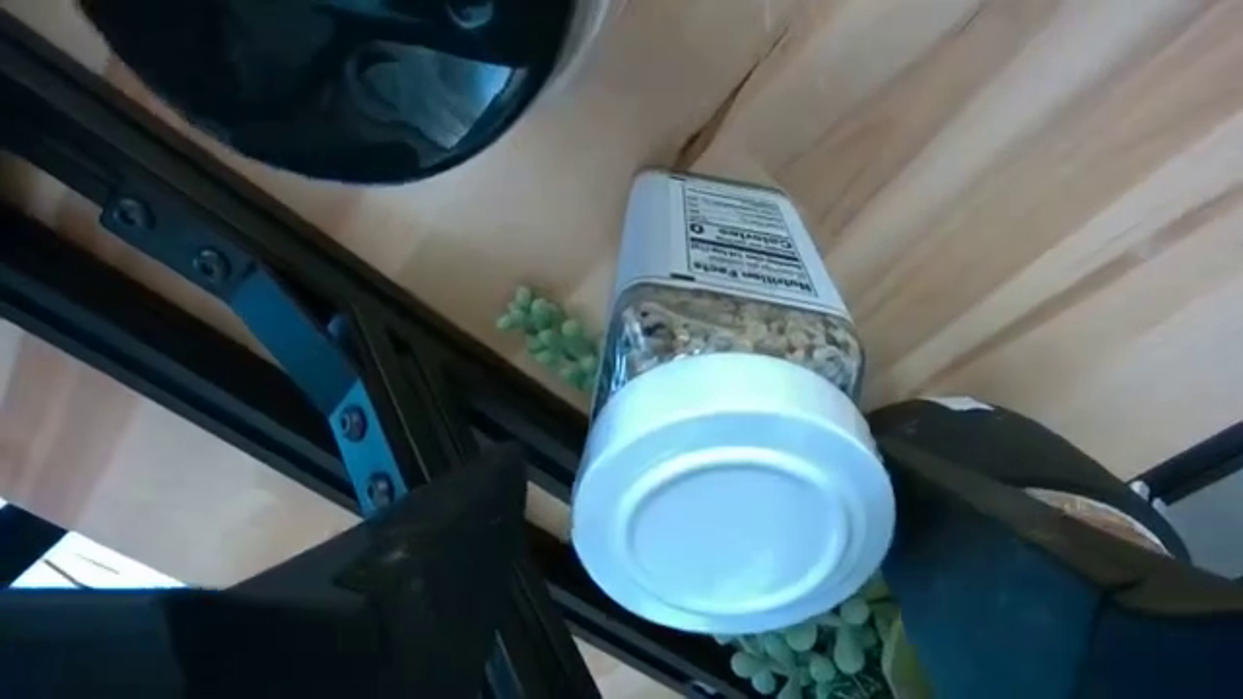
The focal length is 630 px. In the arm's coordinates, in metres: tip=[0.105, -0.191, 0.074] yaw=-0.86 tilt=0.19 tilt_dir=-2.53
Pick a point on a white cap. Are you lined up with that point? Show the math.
White cap: at (731, 532)
Going straight down, the gripper lands at: (683, 465)
Offset right in the image ~ 0.006 m
Offset up in the image ~ 0.007 m, after correcting for the viewing angle (in raw pixels, the point is below the landing spot)
Image right, in the arm's axes = (cos(yaw), sin(yaw)) = (cos(-0.86), sin(-0.86)) = (0.652, -0.758)
Image up, in the arm's axes = (-sin(yaw), cos(yaw)) = (0.758, 0.652)
Move = offset right * image right + offset up * image up = 0.006 * (0.652, -0.758) + 0.007 * (0.758, 0.652) = (0.009, 0.000) m
New position = tip + move = (0.105, -0.191) + (0.009, 0.000) = (0.114, -0.191) m
Length of the move = sqrt(0.009**2 + 0.000**2) = 0.009 m
Lined up (within 0.02 m)? 0.009 < 0.02, so yes
